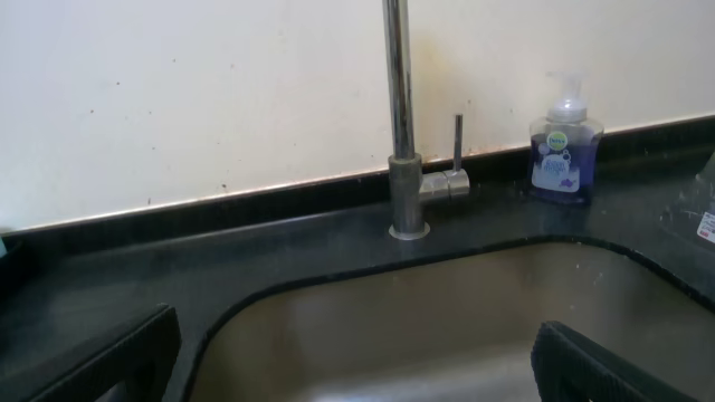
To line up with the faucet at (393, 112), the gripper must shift right.
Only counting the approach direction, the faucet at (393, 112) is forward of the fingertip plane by thirty-two centimetres.
